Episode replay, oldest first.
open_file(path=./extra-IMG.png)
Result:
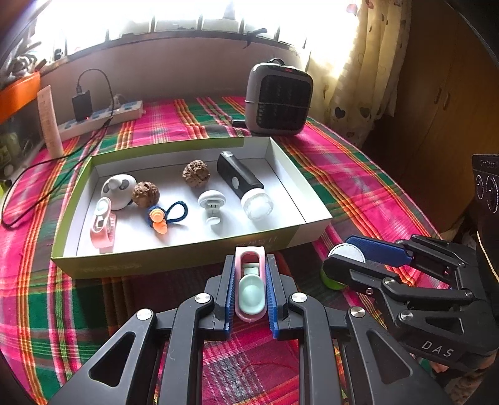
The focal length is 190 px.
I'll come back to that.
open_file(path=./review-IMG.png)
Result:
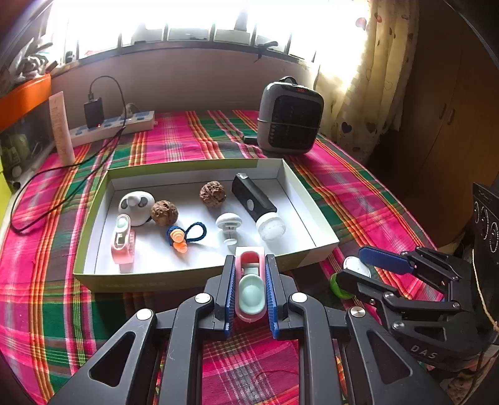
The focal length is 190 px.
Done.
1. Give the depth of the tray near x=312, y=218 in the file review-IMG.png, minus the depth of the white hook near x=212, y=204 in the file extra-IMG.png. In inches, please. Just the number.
1.5
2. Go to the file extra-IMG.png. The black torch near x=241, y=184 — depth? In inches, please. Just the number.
7.6
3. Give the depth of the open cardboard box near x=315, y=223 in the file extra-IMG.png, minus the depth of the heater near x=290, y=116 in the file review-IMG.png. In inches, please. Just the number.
-5.6
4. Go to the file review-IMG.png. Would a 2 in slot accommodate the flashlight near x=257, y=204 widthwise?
Yes
